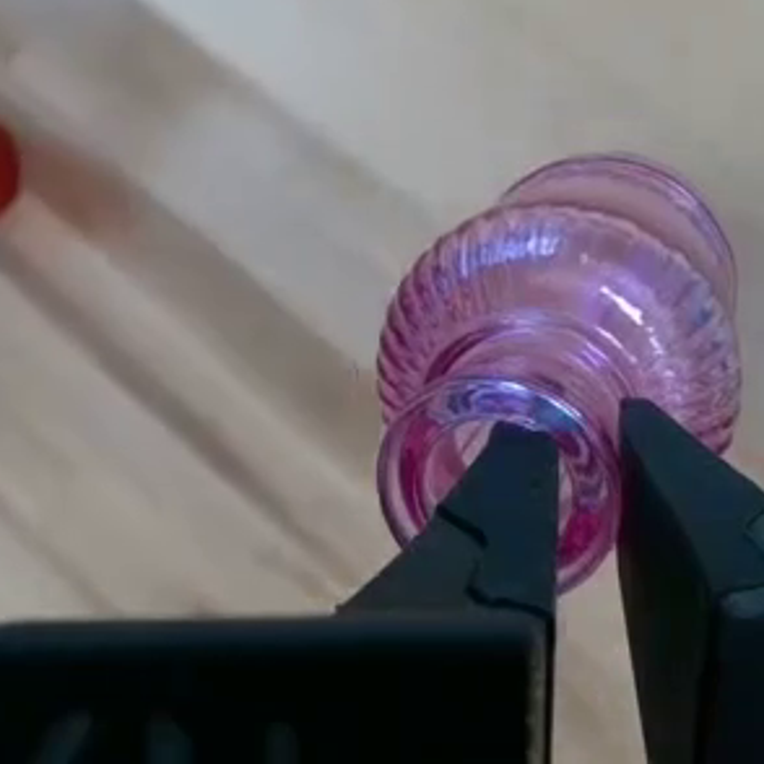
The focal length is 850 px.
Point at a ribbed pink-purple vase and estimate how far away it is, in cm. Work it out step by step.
Pixel: (562, 307)
Endpoints: (378, 372), (739, 372)
Span in pixels = 739 - 378 = 361 px
Physical span ~ 5.4 cm
Depth = focal length * physical span / span in pixels = 850 * 5.4 / 361 = 12.7 cm
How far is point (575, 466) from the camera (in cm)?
9.3
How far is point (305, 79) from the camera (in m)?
0.255
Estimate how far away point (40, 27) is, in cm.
43.6
